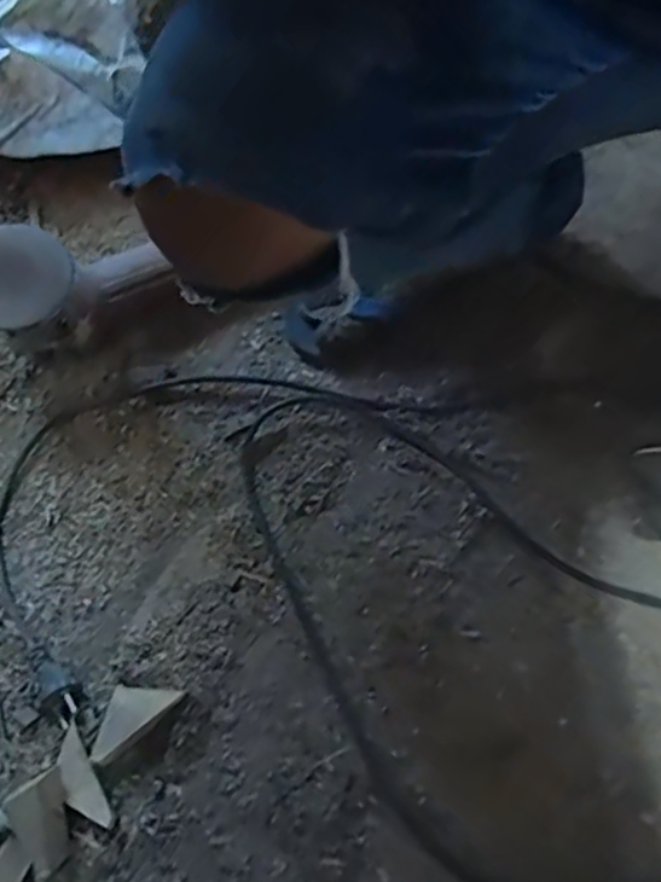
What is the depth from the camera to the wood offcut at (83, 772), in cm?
50.7
